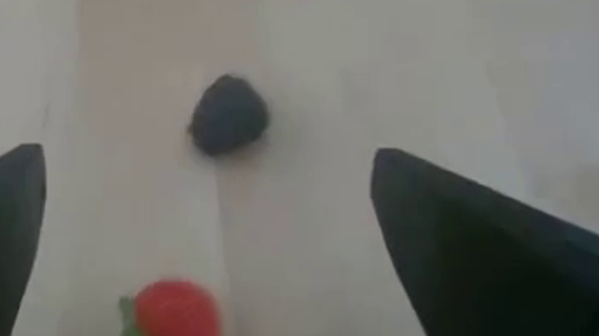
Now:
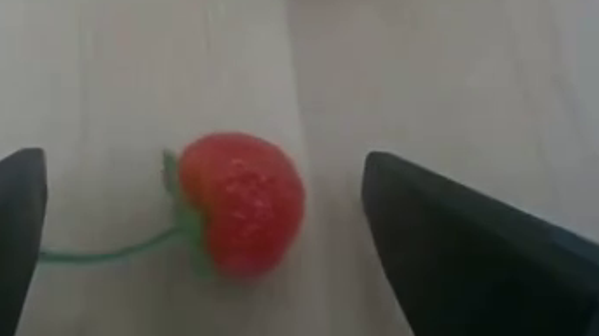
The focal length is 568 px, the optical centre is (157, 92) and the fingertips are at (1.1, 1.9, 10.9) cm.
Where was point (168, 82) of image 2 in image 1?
[129, 240]
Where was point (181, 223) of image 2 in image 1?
out of view
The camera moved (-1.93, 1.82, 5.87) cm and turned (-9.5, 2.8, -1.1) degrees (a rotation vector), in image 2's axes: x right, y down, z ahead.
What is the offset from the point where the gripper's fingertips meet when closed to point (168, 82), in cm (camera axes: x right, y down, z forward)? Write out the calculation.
In image 1: (129, 240)
Lens distortion: small
Corrected for the turn = (129, 240) rotated by (9.5, -2.8, 1.1) degrees = (100, 142)
Parallax in x = 100 - 168 = -68 px
Pixels from centre = 100 - 157 = -57 px
Depth = (focal length * move right - pixels from centre * move ahead) / parallax = (568 * (-1.93) - (-57) * 5.87) / (-68) = (-1096.24 - (-334.59)) / (-68) = -761.65 / (-68) = 11.2 cm
Right of the camera = (x - centre x) * depth / focal length = (168 - 157) * 11.2 / 568 = 0.2 cm
Down from the camera = (y - centre y) * depth / focal length = (82 - 92) * 11.2 / 568 = -0.2 cm
Offset = (right, down, depth) - fingertips = (0.2, -0.2, 11.2) - (1.1, 1.9, 10.9) = (-0.9, -2.1, 0.3) cm
Between the fingers? no
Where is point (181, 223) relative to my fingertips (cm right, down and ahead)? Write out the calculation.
In image 1: out of view, so can't triangulate
Depth: about 10.6 cm
Right of the camera = (x - centre x) * depth / focal length = (181 - 157) * 10.6 / 568 = 0.4 cm
Down from the camera = (y - centre y) * depth / focal length = (223 - 92) * 10.6 / 568 = 2.4 cm
Offset = (right, down, depth) - fingertips = (0.4, 2.4, 10.6) - (1.1, 1.9, 10.9) = (-0.7, 0.5, -0.3) cm
Between the fingers? yes
